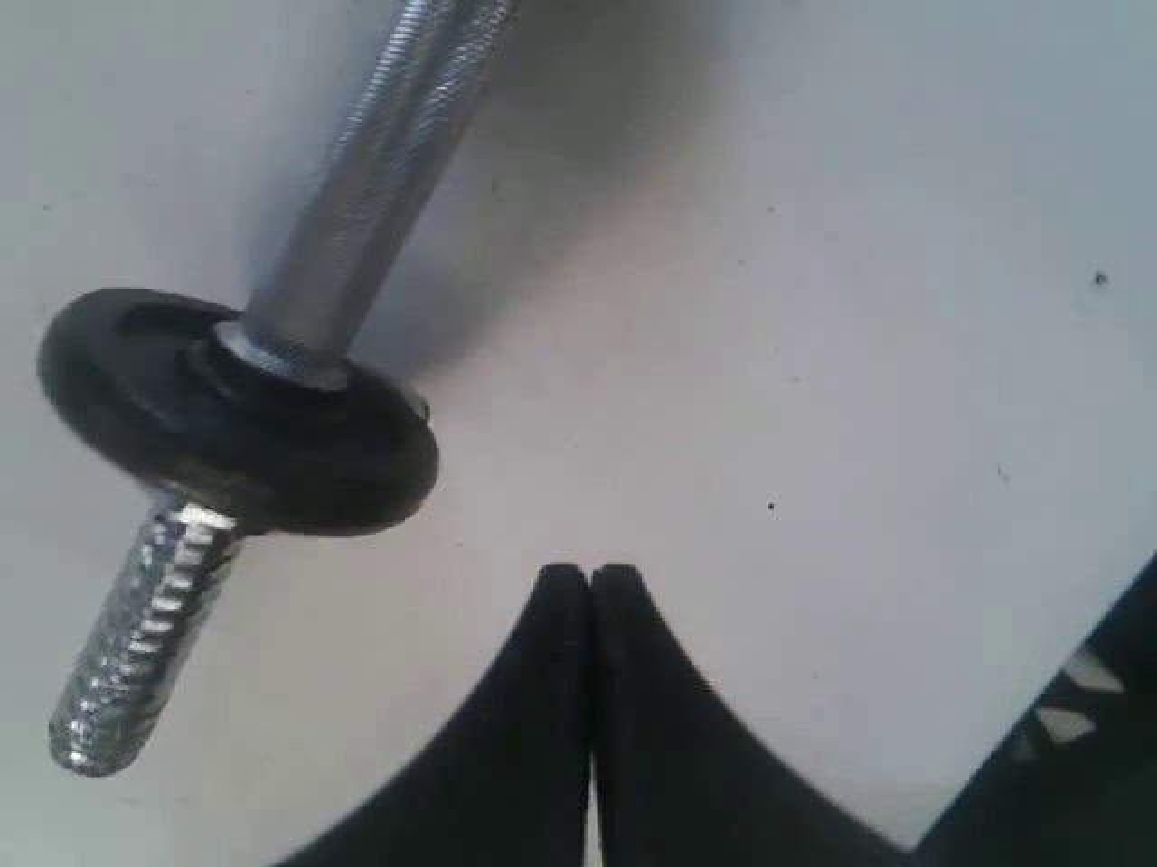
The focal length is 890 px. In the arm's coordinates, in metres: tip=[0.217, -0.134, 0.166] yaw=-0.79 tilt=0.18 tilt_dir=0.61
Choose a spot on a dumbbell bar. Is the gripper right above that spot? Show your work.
Dumbbell bar: pixel (369, 161)
Where the gripper would land: (565, 410)
Offset right in the picture ~ -0.044 m
Offset up in the picture ~ 0.066 m
Picture right, in the arm's axes = (cos(yaw), sin(yaw)) = (cos(-0.79), sin(-0.79)) = (0.704, -0.710)
Picture up, in the arm's axes = (-sin(yaw), cos(yaw)) = (0.710, 0.704)
Move = offset right * picture right + offset up * picture up = -0.044 * (0.704, -0.710) + 0.066 * (0.710, 0.704) = (0.016, 0.078) m
Goal = tip + move = (0.217, -0.134) + (0.016, 0.078) = (0.233, -0.056) m
Length of the move = sqrt(0.016**2 + 0.078**2) = 0.080 m
Lined up (within 0.02 m)? 0.080 >= 0.02, so no
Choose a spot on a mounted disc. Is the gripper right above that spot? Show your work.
Mounted disc: pixel (235, 416)
Where the gripper would land: (565, 410)
Offset right in the picture ~ -0.069 m
Offset up in the picture ~ 0.015 m
Picture right, in the arm's axes = (cos(yaw), sin(yaw)) = (cos(-0.79), sin(-0.79)) = (0.704, -0.710)
Picture up, in the arm's axes = (-sin(yaw), cos(yaw)) = (0.710, 0.704)
Move = offset right * picture right + offset up * picture up = -0.069 * (0.704, -0.710) + 0.015 * (0.710, 0.704) = (-0.038, 0.060) m
Goal = tip + move = (0.217, -0.134) + (-0.038, 0.060) = (0.179, -0.074) m
Length of the move = sqrt((-0.038)**2 + 0.060**2) = 0.071 m
Lined up (within 0.02 m)? 0.071 >= 0.02, so no
